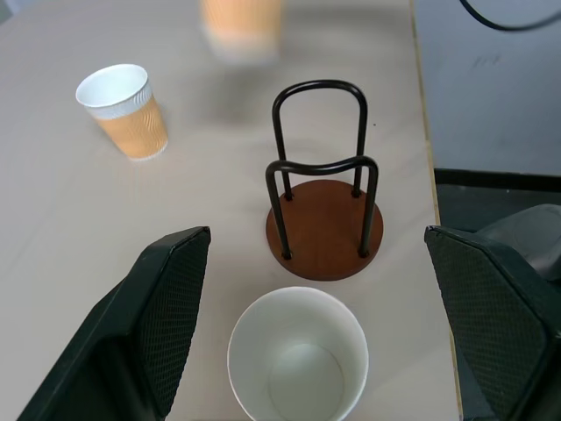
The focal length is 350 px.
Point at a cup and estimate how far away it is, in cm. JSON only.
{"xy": [299, 350], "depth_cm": 24.8}
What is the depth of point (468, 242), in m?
0.08
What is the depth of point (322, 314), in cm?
20.9
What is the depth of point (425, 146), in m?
0.35
